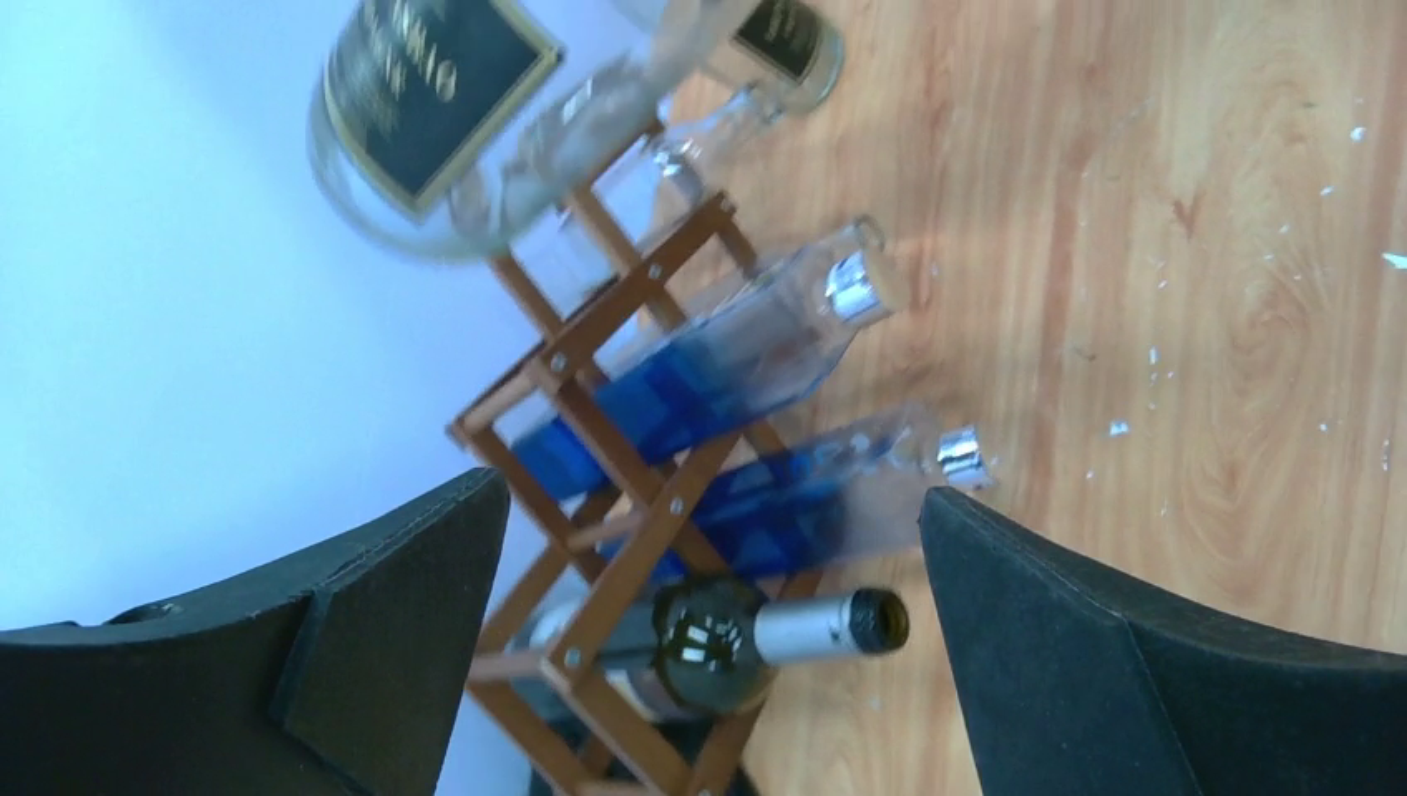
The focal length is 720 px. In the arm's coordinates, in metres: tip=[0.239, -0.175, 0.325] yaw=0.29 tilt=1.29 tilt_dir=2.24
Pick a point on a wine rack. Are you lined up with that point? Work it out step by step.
Wine rack: pixel (559, 368)
Where the gripper would land if lowered straight down: (1232, 544)
Error right in the image ≈ -0.227 m
Error up in the image ≈ 0.089 m
Image right, in the arm's axes = (cos(yaw), sin(yaw)) = (cos(0.29), sin(0.29)) = (0.958, 0.286)
Image up, in the arm's axes = (-sin(yaw), cos(yaw)) = (-0.286, 0.958)
Move = error right × image right + error up × image up = -0.227 × (0.958, 0.286) + 0.089 × (-0.286, 0.958) = (-0.243, 0.020) m
New position = tip + move = (0.239, -0.175) + (-0.243, 0.020) = (-0.004, -0.155) m
Length of the move = √((-0.243)² + 0.020²) = 0.244 m
Lined up (within 0.02 m)? 0.244 ≥ 0.02, so no
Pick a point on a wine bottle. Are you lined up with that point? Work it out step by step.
Wine bottle: pixel (749, 357)
Where the gripper would land if lowered straight down: (1232, 544)
Error right in the image ≈ -0.152 m
Error up in the image ≈ 0.091 m
Image right, in the arm's axes = (cos(yaw), sin(yaw)) = (cos(0.29), sin(0.29)) = (0.958, 0.286)
Image up, in the arm's axes = (-sin(yaw), cos(yaw)) = (-0.286, 0.958)
Move = error right × image right + error up × image up = -0.152 × (0.958, 0.286) + 0.091 × (-0.286, 0.958) = (-0.172, 0.044) m
New position = tip + move = (0.239, -0.175) + (-0.172, 0.044) = (0.067, -0.131) m
Length of the move = √((-0.172)² + 0.044²) = 0.178 m
Lined up (within 0.02 m)? 0.178 ≥ 0.02, so no
